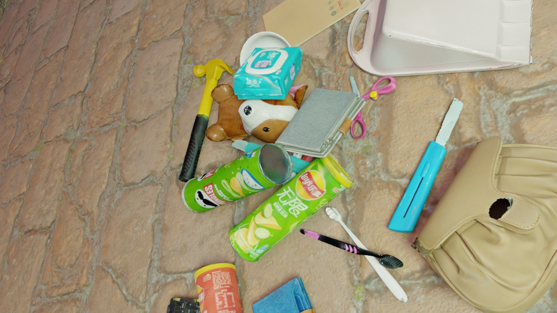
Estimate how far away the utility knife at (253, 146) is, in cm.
69.6
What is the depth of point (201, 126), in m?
0.877
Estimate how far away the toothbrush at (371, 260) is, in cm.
58.3
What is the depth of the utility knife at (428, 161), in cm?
57.5
